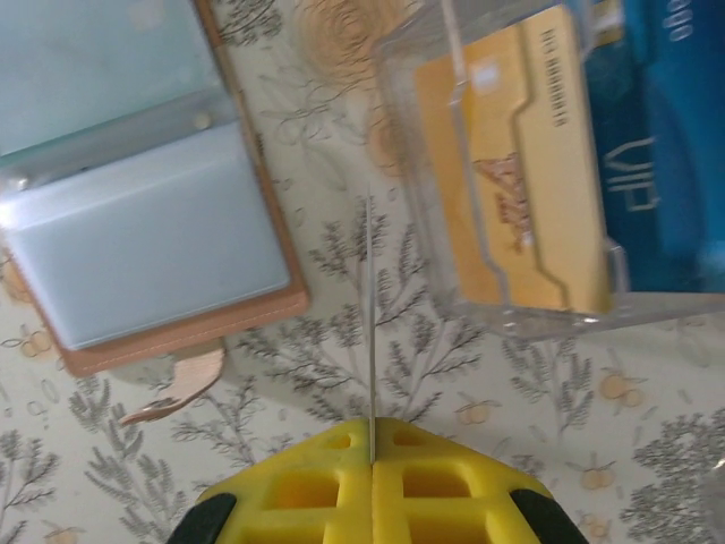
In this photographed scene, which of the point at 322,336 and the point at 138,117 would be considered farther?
the point at 322,336

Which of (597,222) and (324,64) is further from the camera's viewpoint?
(324,64)

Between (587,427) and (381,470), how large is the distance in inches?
6.55

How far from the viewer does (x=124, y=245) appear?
16.3cm

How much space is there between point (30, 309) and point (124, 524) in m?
0.110

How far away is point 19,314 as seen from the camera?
0.589ft

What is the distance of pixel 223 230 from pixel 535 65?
0.379ft

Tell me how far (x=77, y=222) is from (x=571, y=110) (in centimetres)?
16.8

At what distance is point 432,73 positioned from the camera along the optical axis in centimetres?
14.4

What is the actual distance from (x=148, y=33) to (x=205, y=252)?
0.247ft

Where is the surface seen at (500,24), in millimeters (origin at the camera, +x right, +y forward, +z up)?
(39, 129, 72)

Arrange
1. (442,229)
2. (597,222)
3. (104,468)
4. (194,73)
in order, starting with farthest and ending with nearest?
(104,468) > (442,229) > (194,73) > (597,222)

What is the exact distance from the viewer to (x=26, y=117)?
0.494ft

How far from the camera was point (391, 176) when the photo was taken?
16.8 cm

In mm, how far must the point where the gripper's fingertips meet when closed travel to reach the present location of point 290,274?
90

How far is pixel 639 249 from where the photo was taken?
13.5 cm

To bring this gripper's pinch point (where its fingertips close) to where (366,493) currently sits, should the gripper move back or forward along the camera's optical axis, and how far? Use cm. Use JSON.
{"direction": "back", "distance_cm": 3.1}

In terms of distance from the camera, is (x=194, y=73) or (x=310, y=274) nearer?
(x=194, y=73)

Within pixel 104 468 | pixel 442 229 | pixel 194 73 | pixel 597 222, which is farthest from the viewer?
pixel 104 468

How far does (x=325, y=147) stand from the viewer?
0.166m

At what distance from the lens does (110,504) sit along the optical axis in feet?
0.670

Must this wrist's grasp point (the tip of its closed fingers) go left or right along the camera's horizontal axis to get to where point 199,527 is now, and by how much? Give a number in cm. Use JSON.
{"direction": "left", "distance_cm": 2.2}

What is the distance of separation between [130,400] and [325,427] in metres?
0.086

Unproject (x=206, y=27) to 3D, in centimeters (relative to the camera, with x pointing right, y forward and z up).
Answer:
(-5.6, 15.4, 8.6)

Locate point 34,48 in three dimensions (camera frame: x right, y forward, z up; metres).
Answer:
(-0.110, 0.146, 0.074)

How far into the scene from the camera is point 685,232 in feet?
0.410

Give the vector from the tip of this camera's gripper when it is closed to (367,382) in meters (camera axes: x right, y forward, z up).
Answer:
(0.000, 0.096, -0.012)
